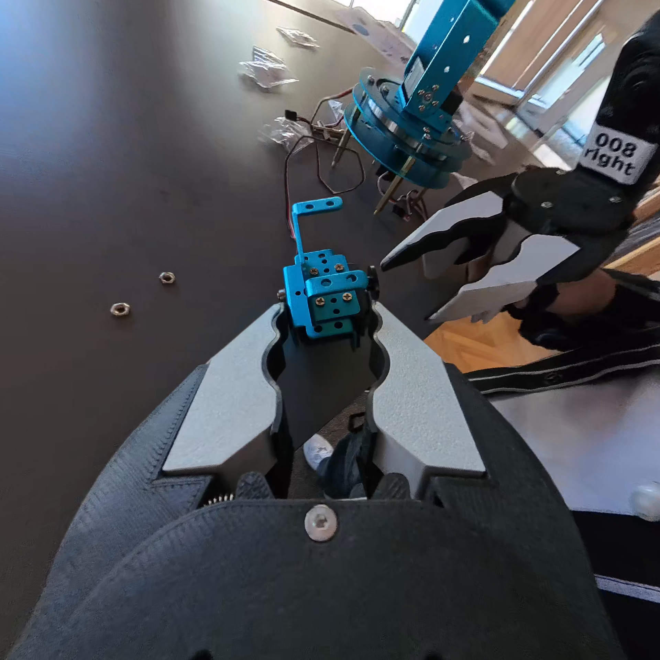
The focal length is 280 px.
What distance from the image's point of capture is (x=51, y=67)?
191mm

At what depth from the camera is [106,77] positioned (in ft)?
0.686

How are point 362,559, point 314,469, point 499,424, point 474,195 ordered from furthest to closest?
1. point 314,469
2. point 474,195
3. point 499,424
4. point 362,559

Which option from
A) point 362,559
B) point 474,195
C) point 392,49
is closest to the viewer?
point 362,559

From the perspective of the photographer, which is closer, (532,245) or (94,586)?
(94,586)

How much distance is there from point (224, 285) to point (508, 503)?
16.0cm

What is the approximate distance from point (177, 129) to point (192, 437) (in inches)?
9.70

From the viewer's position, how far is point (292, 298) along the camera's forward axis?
0.454 ft

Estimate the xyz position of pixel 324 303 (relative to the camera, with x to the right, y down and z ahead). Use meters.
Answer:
(-0.003, -0.013, 0.138)

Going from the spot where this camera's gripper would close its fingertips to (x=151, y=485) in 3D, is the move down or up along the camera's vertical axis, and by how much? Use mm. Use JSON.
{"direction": "down", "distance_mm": 48}

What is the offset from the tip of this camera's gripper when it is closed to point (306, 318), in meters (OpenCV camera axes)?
(-0.011, 0.009, -0.017)

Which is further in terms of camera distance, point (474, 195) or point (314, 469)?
point (314, 469)

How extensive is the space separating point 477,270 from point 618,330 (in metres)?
0.139

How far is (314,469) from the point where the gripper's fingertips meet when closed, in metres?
1.068

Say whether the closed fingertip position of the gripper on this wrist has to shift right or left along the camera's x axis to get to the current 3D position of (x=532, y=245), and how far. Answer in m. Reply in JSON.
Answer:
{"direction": "right", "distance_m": 0.129}

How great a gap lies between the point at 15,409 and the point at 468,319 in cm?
233.3

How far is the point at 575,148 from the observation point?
482.7 centimetres

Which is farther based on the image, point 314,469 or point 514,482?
point 314,469

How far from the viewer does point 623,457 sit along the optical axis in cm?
16.8

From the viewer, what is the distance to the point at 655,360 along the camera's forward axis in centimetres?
18.5

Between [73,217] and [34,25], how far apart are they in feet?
0.624

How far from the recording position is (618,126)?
0.539ft

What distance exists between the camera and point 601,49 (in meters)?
4.831

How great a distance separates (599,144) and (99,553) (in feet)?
0.979

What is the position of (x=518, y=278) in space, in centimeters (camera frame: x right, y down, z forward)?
(11.2, -3.1, 16.4)

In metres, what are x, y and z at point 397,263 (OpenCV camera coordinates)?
(0.048, -0.048, 0.199)

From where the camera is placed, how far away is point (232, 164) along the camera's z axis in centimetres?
22.2
